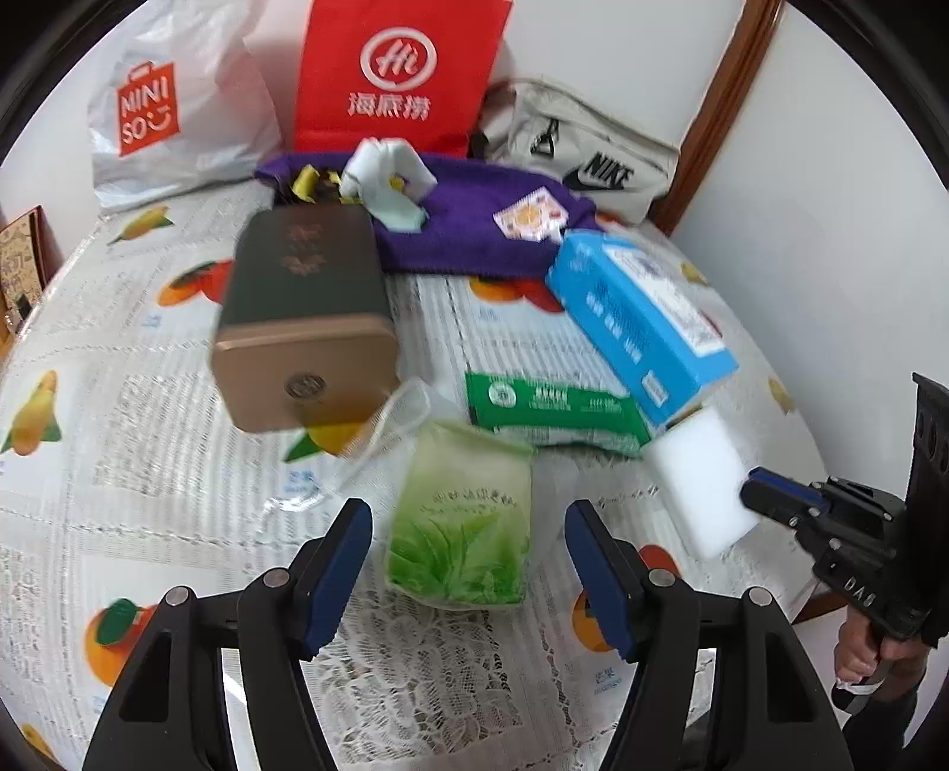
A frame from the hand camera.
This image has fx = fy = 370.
1. where is the white sponge relative to the camera? answer as x, y, z in centimeters, using x right, y down, z forward.
[13.5, 3.4, 18.0]
2. Where is the green wipes packet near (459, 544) located with respect to the camera? Answer as x, y, z in centimeters, with axes x right, y down, z forward.
[-0.3, 5.0, 13.1]
